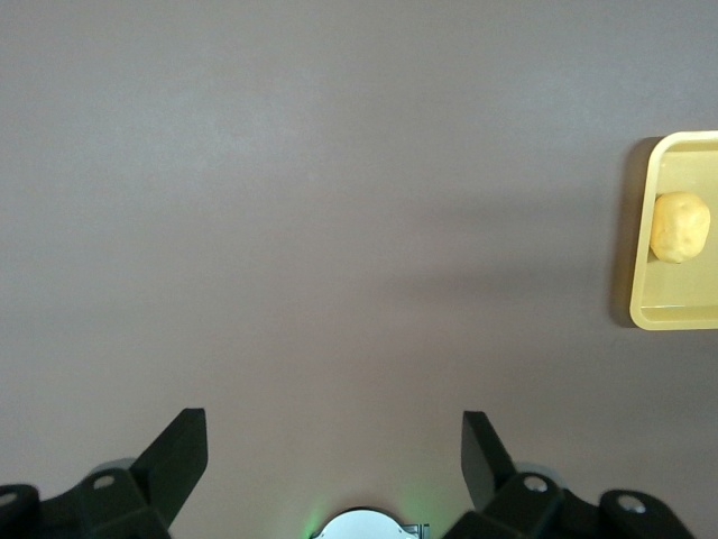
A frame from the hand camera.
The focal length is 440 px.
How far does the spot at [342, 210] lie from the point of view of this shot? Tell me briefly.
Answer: The camera is 57.8 cm from the spot at [342, 210].
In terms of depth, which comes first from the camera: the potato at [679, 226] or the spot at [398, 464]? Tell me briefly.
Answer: The potato at [679, 226] is closer to the camera.
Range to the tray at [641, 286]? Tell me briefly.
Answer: I'd estimate 58.6 cm.
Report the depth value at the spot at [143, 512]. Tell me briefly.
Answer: 9.0 cm or so.
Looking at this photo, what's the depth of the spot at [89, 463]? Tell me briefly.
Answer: Roughly 67.2 cm from the viewpoint.
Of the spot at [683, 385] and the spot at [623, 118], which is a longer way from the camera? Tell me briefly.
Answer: The more distant is the spot at [683, 385].
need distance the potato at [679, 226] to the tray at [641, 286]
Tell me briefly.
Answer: That's roughly 9.0 cm.
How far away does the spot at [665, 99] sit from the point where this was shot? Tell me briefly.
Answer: 54.3 cm, roughly.
